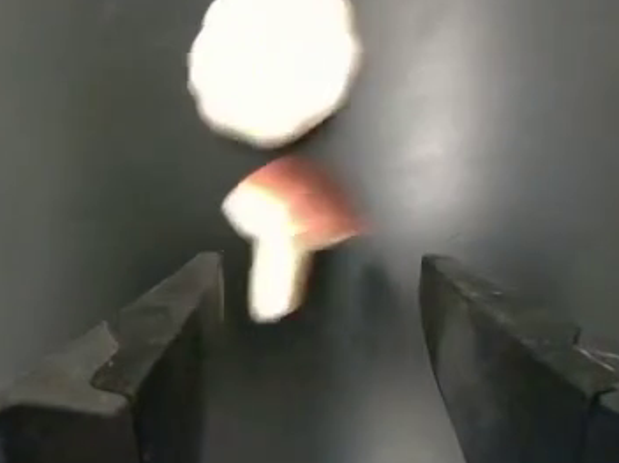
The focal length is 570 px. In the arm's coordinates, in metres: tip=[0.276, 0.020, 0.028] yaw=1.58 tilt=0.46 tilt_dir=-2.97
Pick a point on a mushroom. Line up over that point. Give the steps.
Mushroom: pixel (284, 235)
Going straight down, the gripper lands at: (322, 268)
Offset right in the image ≈ -0.009 m
Offset up in the image ≈ 0.008 m
Image right, in the arm's axes = (cos(yaw), sin(yaw)) = (cos(1.58), sin(1.58)) = (-0.009, 1.000)
Image up, in the arm's axes = (-sin(yaw), cos(yaw)) = (-1.000, -0.009)
Move = offset right × image right + offset up × image up = -0.009 × (-0.009, 1.000) + 0.008 × (-1.000, -0.009) = (-0.008, -0.009) m
New position = tip + move = (0.276, 0.020) + (-0.008, -0.009) = (0.268, 0.011) m
Distance to move = √((-0.008)² + (-0.009)²) = 0.012 m
Lined up to begin with (within 0.02 m)? 0.012 < 0.02, so yes
